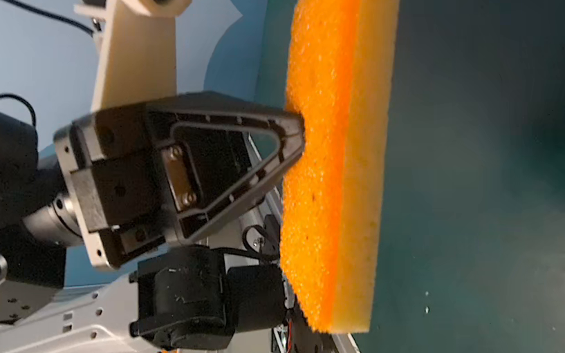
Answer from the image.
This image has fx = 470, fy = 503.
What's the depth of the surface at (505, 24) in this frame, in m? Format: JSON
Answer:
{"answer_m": 0.227}
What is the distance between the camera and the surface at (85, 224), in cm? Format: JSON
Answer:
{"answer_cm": 21.5}
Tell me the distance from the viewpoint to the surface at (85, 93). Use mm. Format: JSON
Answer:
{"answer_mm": 674}
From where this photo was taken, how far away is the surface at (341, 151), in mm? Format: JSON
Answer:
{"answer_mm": 155}
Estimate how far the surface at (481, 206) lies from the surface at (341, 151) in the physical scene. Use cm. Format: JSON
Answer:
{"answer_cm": 12.8}
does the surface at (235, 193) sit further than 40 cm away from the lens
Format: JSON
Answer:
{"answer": false}
